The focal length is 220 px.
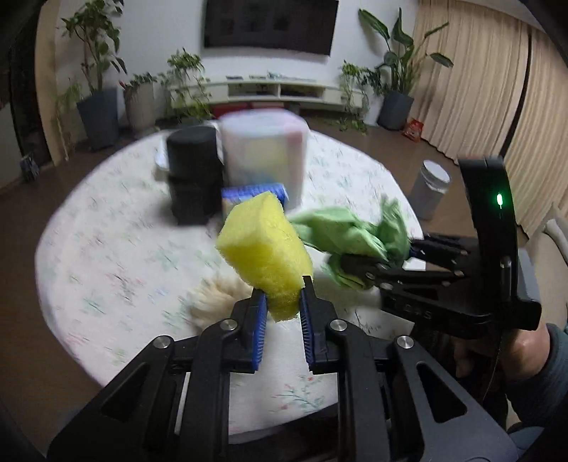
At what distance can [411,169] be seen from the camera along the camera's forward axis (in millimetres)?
1639

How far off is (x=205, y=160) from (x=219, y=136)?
39 millimetres

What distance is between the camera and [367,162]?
0.473m

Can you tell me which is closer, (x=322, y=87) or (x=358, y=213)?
(x=358, y=213)

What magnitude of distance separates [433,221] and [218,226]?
1399 mm

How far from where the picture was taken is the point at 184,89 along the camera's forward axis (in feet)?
4.657

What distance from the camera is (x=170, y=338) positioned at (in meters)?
0.066

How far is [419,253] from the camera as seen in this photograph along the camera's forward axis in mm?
179

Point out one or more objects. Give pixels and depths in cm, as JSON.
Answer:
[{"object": "yellow sponge", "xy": [265, 245], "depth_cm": 9.2}]

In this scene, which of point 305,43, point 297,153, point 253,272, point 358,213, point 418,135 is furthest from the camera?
point 418,135

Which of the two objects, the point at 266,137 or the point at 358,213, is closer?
the point at 266,137

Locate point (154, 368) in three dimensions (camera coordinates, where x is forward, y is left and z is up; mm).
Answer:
(50, 41, -45)

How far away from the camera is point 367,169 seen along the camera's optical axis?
1.470ft

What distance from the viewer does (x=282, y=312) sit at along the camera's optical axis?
0.114 meters

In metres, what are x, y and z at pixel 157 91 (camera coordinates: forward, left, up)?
(1.477, 1.140, 1.234)

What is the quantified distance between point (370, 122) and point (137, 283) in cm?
279.7

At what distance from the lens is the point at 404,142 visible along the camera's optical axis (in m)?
2.171

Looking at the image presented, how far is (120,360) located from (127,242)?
15.8 cm
